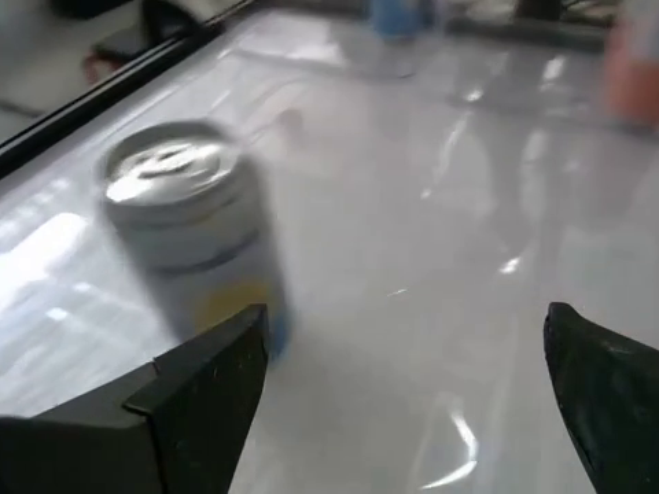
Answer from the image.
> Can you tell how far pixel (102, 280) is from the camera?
Estimated at 31.3 centimetres.
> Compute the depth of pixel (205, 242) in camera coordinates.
17.3 centimetres or so.
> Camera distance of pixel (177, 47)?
53.8 centimetres or so.
